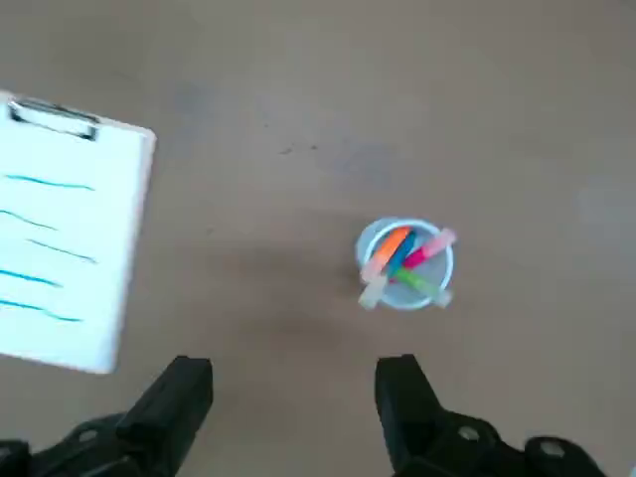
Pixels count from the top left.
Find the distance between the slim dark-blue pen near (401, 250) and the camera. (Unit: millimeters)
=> Roughly 420 millimetres
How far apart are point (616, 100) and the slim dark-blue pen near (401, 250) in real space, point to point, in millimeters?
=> Roughly 333 millimetres
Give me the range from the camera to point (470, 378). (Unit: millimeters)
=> Roughly 507 millimetres
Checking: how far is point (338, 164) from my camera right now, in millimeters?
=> Roughly 462 millimetres
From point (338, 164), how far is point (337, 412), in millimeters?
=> Roughly 321 millimetres
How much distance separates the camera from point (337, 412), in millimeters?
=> Roughly 505 millimetres
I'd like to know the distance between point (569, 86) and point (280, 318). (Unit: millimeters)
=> Roughly 454 millimetres
